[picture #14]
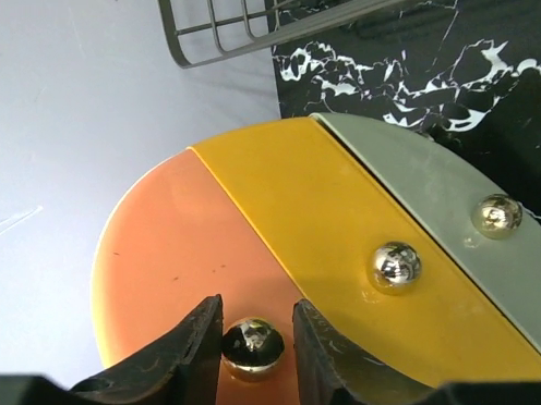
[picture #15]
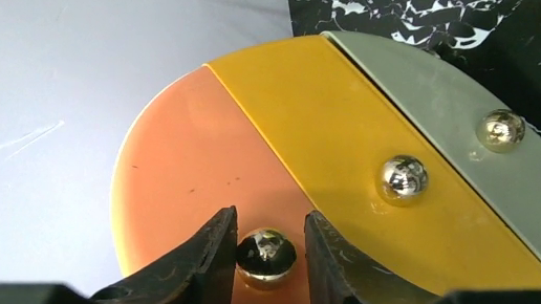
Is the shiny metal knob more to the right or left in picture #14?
Right.
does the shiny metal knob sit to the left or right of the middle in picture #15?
Right.
